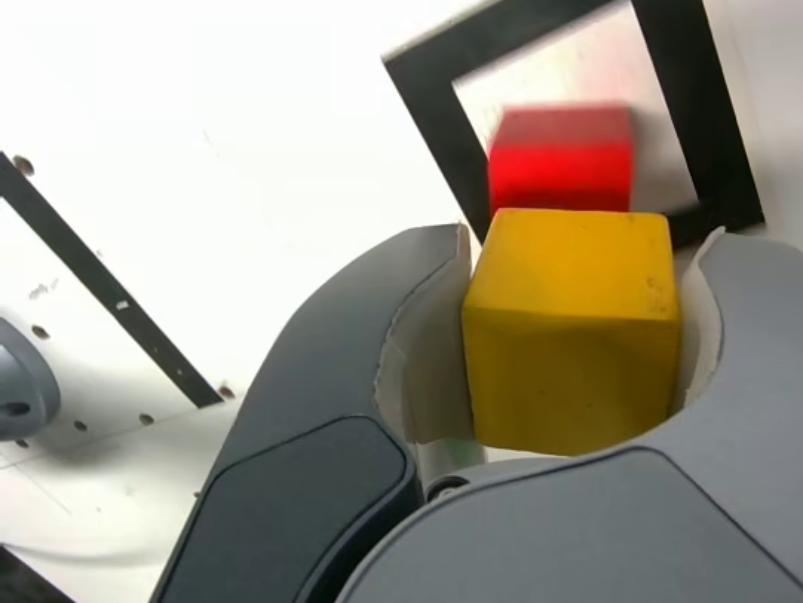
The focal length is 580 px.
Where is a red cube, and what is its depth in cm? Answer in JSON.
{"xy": [561, 162], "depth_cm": 15.8}
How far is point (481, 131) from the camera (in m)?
0.201
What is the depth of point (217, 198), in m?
0.236
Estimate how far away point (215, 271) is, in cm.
25.7
